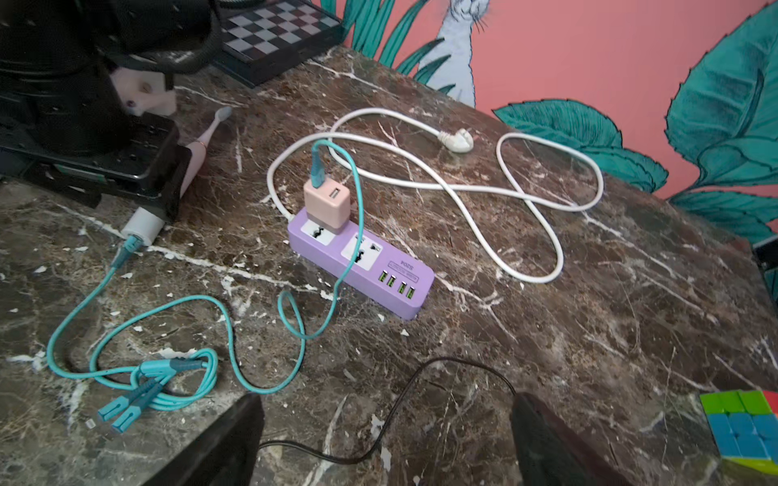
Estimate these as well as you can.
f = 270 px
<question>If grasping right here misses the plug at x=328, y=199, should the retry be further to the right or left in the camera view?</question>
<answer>left</answer>
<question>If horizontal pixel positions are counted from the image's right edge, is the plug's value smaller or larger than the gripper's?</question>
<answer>larger</answer>
